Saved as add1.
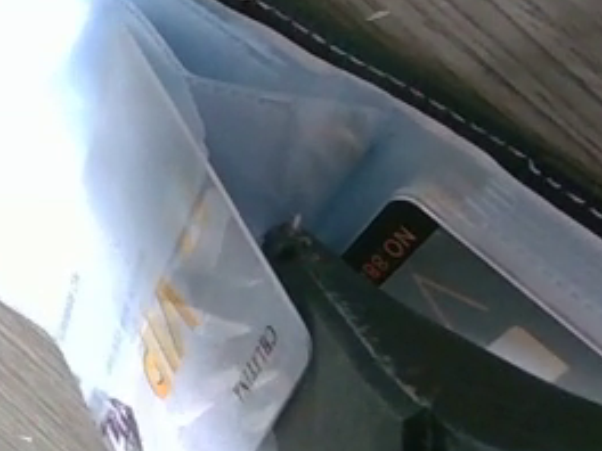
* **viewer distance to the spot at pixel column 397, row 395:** 8.5 cm
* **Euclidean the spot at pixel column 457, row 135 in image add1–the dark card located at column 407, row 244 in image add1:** 1.7 cm
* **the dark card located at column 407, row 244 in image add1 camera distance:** 14.2 cm
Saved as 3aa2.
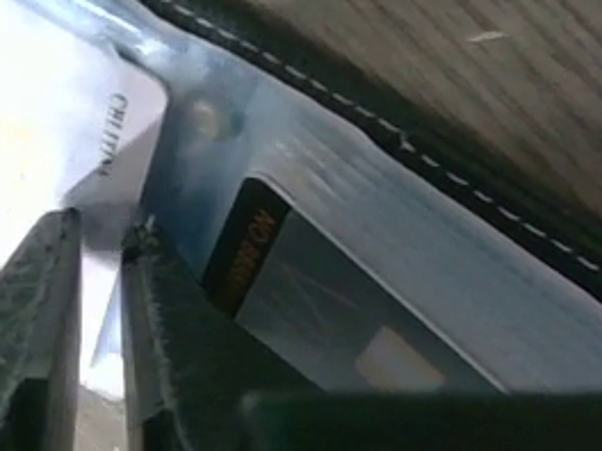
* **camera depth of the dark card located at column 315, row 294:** 11.8 cm
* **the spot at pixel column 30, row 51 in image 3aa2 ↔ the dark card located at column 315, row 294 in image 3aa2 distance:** 4.6 cm
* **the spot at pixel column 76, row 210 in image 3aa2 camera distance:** 13.8 cm
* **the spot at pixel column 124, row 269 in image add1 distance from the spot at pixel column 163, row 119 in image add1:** 2.8 cm
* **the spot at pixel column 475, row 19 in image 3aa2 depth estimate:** 9.8 cm
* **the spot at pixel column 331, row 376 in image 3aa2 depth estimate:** 12.5 cm
